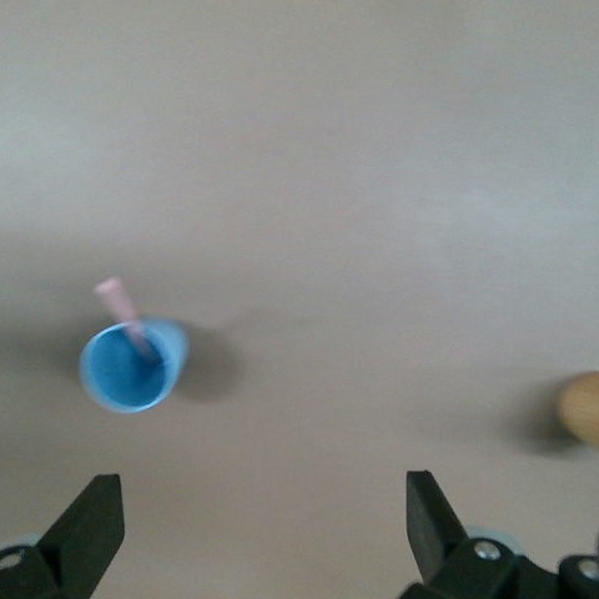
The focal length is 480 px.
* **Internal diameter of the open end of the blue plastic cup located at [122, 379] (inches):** 2.8
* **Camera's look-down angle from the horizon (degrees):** 82
